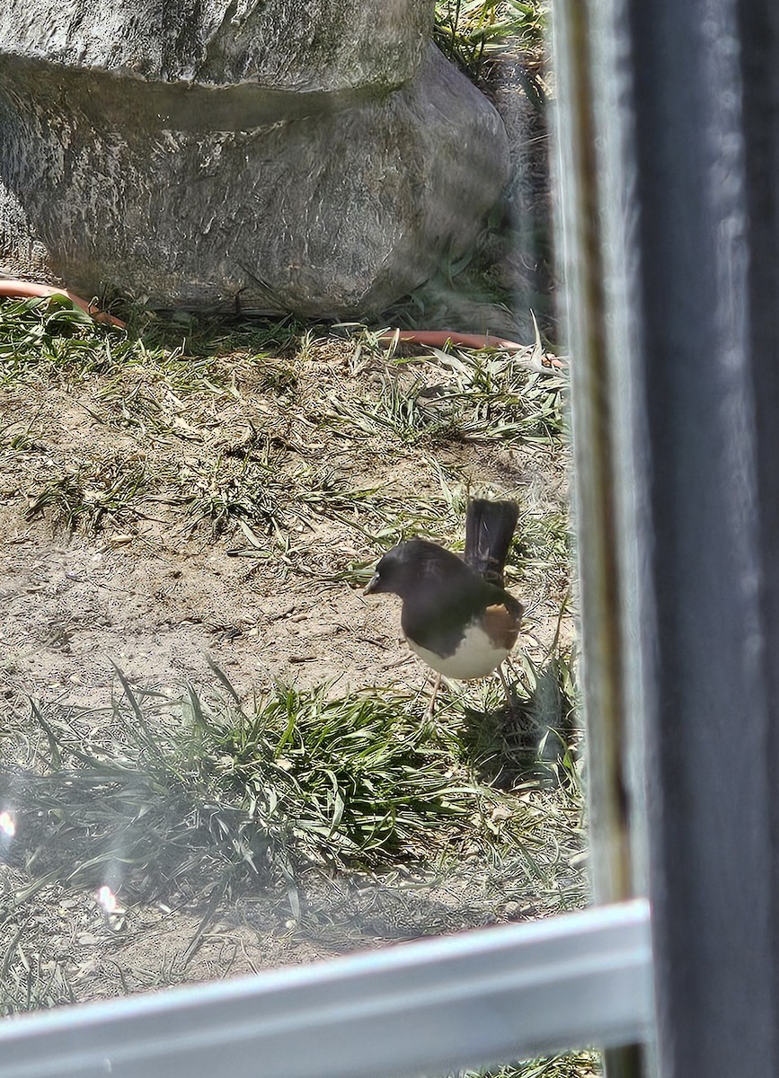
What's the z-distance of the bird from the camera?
Roughly 1.24 metres from the viewpoint.
